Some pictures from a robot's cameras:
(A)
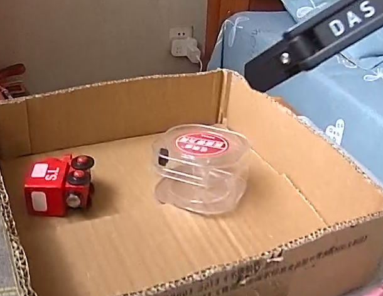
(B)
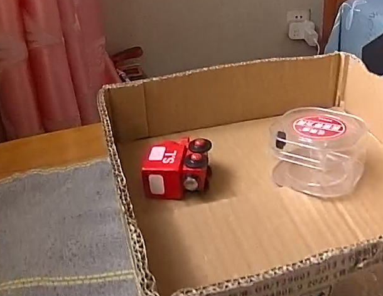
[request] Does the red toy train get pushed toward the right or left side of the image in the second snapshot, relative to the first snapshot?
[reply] right
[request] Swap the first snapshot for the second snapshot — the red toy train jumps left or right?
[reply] right
